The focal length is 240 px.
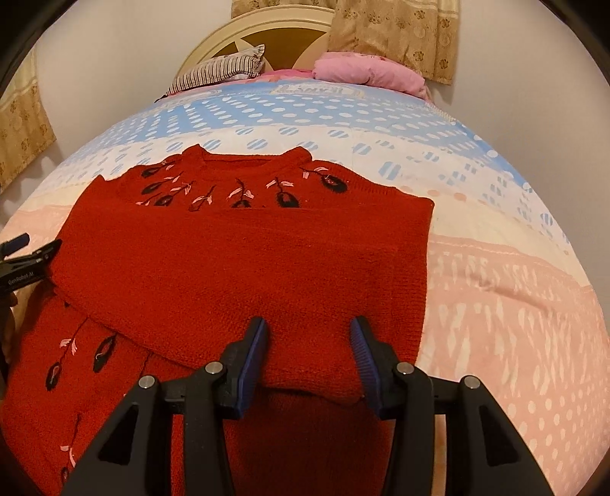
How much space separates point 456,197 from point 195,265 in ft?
0.847

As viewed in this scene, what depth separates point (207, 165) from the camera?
0.244 metres

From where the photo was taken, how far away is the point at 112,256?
0.142 metres

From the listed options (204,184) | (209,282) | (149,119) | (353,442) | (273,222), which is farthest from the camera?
(149,119)

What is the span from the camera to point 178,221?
0.163 m

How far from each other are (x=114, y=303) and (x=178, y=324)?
0.058 metres

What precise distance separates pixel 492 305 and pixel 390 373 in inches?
4.77

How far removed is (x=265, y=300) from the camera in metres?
0.120

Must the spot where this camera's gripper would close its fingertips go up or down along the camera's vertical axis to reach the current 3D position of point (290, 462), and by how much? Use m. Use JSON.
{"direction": "down", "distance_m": 0.051}

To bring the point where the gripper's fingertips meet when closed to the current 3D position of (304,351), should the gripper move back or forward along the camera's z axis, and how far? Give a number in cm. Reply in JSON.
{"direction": "back", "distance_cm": 2.5}

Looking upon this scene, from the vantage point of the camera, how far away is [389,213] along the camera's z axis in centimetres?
17.6

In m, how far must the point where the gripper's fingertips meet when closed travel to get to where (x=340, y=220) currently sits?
0.083

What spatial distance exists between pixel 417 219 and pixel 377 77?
1016 mm

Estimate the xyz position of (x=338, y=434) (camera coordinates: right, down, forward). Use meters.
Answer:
(0.014, 0.076, 0.083)

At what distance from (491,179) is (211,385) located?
41.8 centimetres

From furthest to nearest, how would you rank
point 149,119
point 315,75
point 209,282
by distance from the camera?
point 315,75 > point 149,119 > point 209,282

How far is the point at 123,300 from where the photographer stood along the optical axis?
0.117 m

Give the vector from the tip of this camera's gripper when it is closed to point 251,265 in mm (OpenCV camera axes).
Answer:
(-34, -35, 5)

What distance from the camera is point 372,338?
0.092 m

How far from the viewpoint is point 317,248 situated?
14.2 centimetres

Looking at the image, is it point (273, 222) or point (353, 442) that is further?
point (273, 222)

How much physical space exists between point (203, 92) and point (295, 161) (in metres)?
0.979

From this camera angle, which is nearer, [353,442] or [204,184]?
[353,442]

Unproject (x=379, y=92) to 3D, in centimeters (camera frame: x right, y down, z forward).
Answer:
(27.0, -64.4, 68.0)

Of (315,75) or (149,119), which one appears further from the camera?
(315,75)

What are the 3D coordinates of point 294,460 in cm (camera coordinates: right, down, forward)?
(-0.6, 8.7, 7.6)

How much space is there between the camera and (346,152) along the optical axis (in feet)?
0.869
